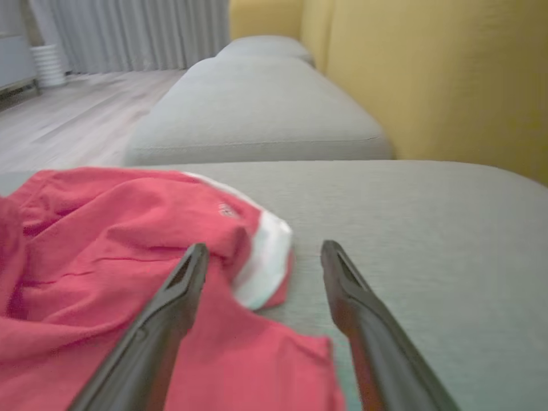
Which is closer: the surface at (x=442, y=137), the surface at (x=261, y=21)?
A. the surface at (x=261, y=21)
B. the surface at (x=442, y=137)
B
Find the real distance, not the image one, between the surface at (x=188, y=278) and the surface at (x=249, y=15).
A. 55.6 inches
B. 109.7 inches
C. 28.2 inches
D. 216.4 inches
B
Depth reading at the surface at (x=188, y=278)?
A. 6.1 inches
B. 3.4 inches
B
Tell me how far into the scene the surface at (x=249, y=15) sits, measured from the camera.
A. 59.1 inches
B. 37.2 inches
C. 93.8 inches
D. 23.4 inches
C
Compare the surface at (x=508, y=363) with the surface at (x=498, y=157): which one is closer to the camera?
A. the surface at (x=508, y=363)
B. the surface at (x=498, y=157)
A
